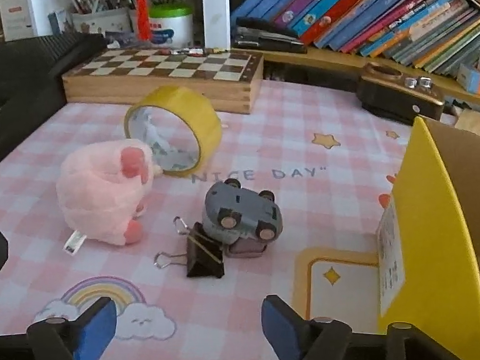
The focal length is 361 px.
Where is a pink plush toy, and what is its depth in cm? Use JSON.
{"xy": [105, 193], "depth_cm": 26.1}
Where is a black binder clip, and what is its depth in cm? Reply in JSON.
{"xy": [203, 258], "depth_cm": 26.5}
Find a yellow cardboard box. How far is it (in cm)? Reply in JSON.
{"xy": [429, 231], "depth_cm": 16.8}
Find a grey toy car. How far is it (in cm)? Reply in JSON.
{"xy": [244, 215], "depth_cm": 25.5}
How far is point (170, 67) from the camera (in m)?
0.487
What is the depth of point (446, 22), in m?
0.455
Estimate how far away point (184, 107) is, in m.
0.319
